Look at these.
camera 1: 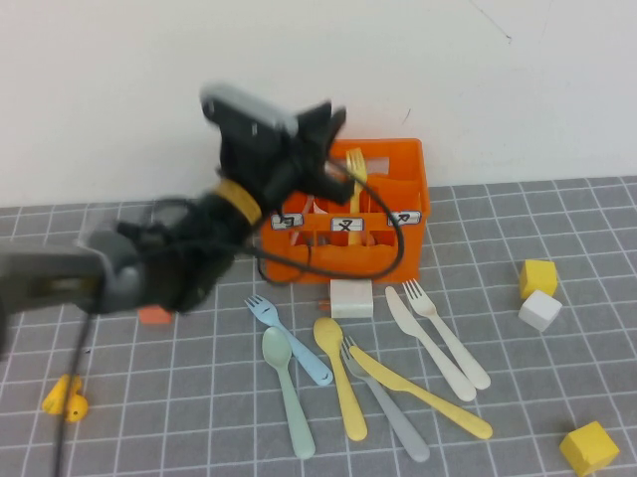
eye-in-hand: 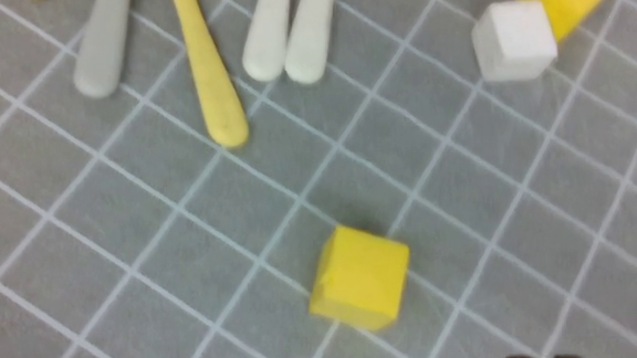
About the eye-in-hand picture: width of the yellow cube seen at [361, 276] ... 4.1 cm
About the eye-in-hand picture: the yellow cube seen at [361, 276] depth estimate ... 30.7 cm
